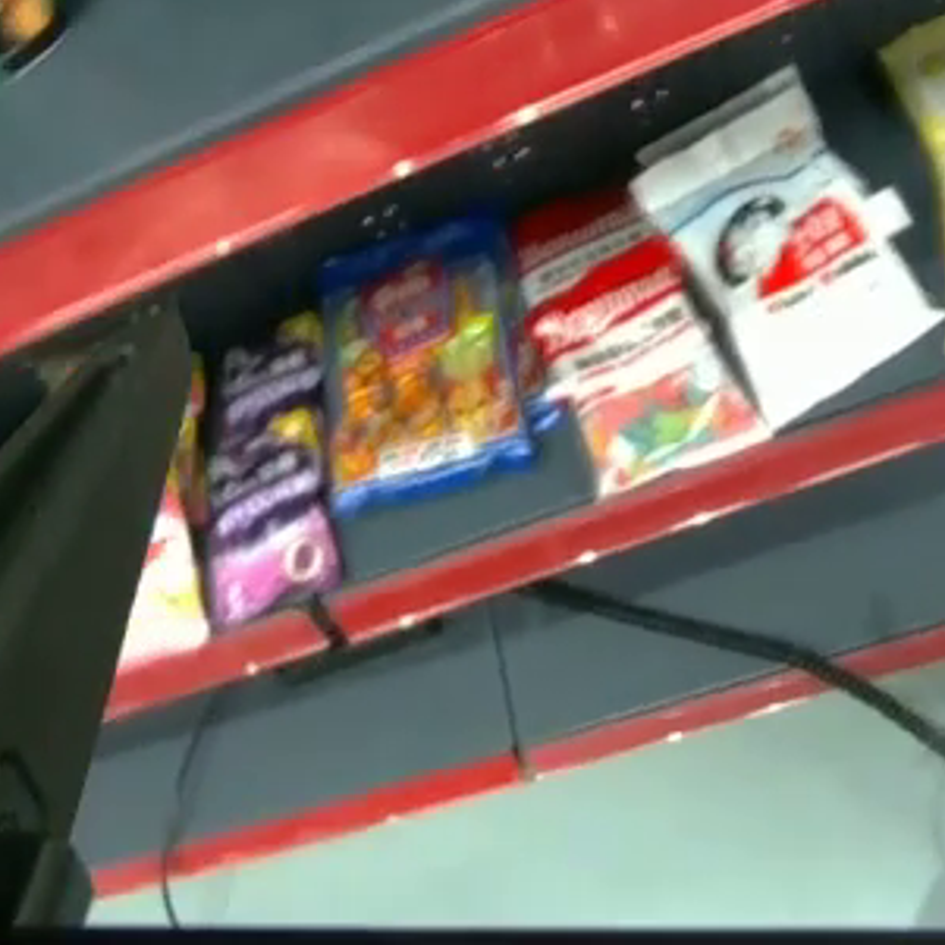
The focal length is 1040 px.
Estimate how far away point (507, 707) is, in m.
1.10
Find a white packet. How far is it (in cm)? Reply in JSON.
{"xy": [773, 221], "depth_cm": 73.0}
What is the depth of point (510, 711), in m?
1.10
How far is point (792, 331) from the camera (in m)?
0.71
